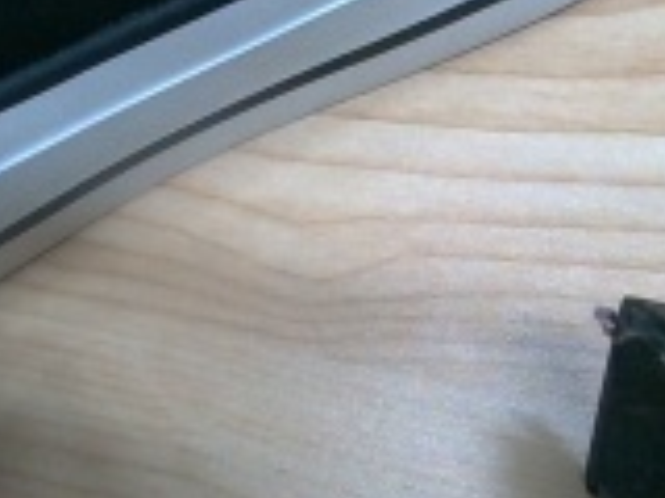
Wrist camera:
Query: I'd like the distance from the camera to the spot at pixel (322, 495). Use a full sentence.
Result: The distance between the lens and the spot at pixel (322, 495) is 10.4 centimeters.
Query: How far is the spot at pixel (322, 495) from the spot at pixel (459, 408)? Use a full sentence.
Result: The distance from the spot at pixel (322, 495) to the spot at pixel (459, 408) is 2.0 centimeters.
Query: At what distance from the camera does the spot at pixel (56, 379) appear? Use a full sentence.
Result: Seen from the camera, the spot at pixel (56, 379) lies at a depth of 10.7 centimeters.
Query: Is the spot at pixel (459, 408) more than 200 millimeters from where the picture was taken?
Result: no
